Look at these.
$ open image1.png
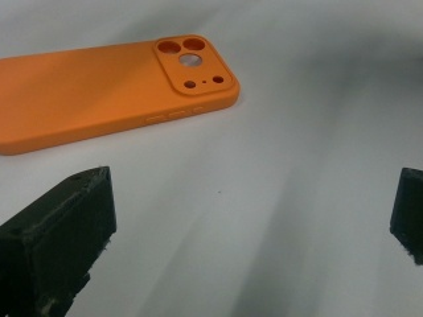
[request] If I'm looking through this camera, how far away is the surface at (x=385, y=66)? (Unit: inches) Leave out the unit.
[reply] 10.2
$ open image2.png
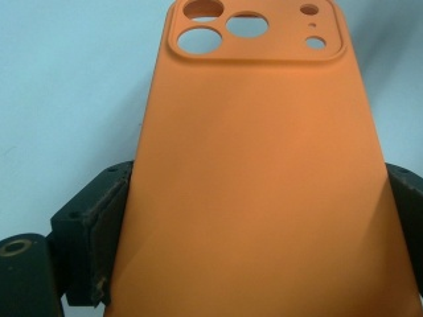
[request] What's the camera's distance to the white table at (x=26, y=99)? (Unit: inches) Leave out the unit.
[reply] 7.5
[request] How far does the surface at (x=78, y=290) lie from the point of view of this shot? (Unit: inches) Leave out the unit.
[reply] 2.5
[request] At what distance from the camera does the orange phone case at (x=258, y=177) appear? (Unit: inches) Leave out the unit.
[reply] 2.9
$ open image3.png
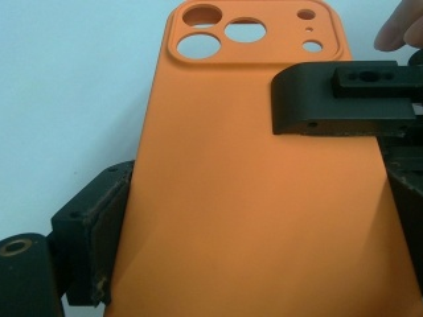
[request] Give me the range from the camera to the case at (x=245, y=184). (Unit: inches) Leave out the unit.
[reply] 3.3
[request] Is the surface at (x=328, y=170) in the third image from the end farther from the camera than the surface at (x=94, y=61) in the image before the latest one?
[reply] no
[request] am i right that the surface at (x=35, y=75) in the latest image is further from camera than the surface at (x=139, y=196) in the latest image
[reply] yes
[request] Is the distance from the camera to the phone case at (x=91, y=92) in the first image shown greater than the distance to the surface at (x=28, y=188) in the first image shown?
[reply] yes
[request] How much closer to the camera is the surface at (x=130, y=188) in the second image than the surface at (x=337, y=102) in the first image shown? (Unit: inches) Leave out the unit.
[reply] 5.6
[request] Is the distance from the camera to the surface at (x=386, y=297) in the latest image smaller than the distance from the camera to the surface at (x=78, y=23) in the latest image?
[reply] yes
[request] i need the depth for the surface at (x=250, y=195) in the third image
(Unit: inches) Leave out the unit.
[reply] 3.3
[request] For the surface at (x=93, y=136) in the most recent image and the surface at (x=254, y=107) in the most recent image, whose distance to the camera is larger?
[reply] surface at (x=93, y=136) in the most recent image
